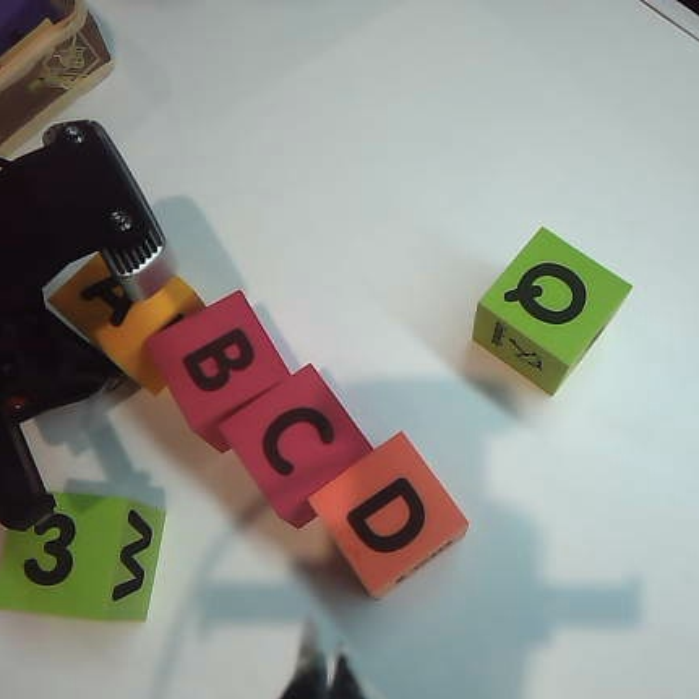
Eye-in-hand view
### If sunlight bounced off a mirror at the orange block at pixel (390, 514) and landed on the cube at pixel (544, 312), which way in the frame would the reflected light travel, left or right? Return JSON.
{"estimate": "right"}

### If a loop walks image rows from top to bottom, which of the cube at pixel (544, 312) or the orange block at pixel (390, 514) does it hit last? Return JSON.
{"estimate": "the orange block"}

### Which side edge of the frame is the cube at pixel (544, 312) closest to: right or left? Return JSON.
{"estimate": "right"}

